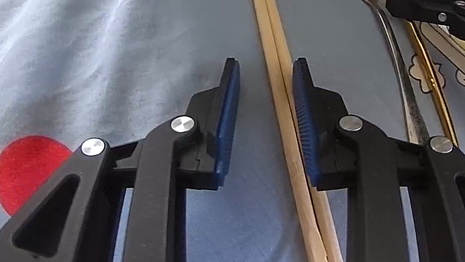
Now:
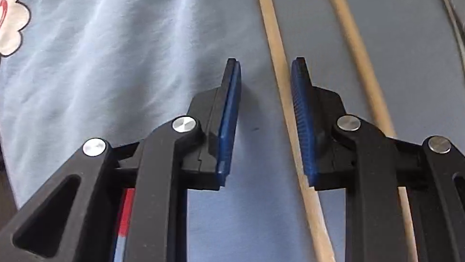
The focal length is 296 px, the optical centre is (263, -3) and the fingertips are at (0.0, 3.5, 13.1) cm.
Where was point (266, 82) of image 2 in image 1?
[190, 88]
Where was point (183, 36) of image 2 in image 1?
[113, 29]
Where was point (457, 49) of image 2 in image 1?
[398, 90]
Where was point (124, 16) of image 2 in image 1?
out of view
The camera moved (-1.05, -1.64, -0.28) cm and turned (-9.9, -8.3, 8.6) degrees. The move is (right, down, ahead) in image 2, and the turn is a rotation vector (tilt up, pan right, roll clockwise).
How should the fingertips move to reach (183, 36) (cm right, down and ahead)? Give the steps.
In image 1: (113, 29)
Lens distortion: too large to triangulate
Estimated depth ≈ 13.2 cm
Right of the camera = (x − centre x) × depth / focal length = (183 − 263) × 13.2 / 296 = -3.6 cm
Down from the camera = (y − centre y) × depth / focal length = (36 − (-3)) × 13.2 / 296 = 1.7 cm
Offset = (right, down, depth) − fingertips = (-3.6, 1.7, 13.2) − (0.0, 3.5, 13.1) = (-3.6, -1.8, 0.1) cm
Between the fingers? maybe
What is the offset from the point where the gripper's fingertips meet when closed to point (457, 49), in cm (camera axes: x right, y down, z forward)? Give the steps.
In image 1: (398, 90)
Lens distortion: noticeable, but triangulation still works here
Without the rotation = (398, 90) rotated by (9.9, 8.3, -8.6) degrees = (458, 16)
Shift in y = 16 − 49 = -33 px
Pixels from centre = 16 − (-3) = 19 px
Depth = (focal length × move down − pixels from centre × move ahead) / shift = (296 × (-1.64) − 19 × (-0.28)) / (-33) = (-485.44 − (-5.32)) / (-33) = -480.12 / (-33) = 14.5 cm
Right of the camera ≈ 11.4 cm
Down from the camera ≈ 3.0 cm
Offset = (right, down, depth) − fingertips = (11.4, 3.0, 14.5) − (0.0, 3.5, 13.1) = (11.4, -0.5, 1.4) cm
Between the fingers? no
